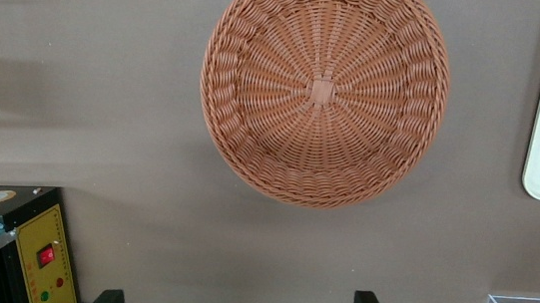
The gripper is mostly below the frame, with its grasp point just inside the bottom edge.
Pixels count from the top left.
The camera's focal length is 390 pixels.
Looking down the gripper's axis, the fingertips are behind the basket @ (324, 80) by 35.9 centimetres.
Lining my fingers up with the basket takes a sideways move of 8.3 centimetres to the right.
